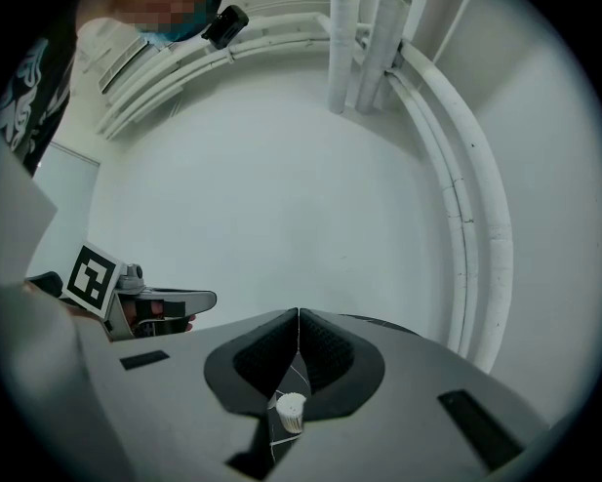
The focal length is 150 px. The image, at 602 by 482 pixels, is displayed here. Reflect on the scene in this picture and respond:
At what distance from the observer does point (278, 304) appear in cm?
72.9

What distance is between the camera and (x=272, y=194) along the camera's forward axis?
0.76 m

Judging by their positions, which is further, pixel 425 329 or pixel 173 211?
pixel 173 211

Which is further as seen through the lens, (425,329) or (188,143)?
(188,143)

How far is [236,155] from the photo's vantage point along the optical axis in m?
0.79

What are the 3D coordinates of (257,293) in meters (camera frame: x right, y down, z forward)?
(-0.233, 0.278, 0.739)

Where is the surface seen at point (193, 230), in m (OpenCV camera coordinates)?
(-0.662, -0.063, 0.788)

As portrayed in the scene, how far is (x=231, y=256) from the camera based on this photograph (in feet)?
2.48

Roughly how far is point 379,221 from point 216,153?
1.08 metres

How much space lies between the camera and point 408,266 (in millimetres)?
667

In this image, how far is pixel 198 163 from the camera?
2.700 feet

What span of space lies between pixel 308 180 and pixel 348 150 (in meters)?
0.30

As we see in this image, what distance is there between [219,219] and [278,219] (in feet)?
1.16

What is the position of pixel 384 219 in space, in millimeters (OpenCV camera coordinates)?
(434, -114, 697)

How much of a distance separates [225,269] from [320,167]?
30.24 inches

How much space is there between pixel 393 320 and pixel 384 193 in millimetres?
683

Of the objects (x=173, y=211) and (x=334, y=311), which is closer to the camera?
(x=334, y=311)

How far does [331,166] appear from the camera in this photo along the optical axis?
29.27 inches

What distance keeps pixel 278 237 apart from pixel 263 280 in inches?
9.35

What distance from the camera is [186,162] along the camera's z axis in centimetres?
83.8

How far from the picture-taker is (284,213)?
0.75m
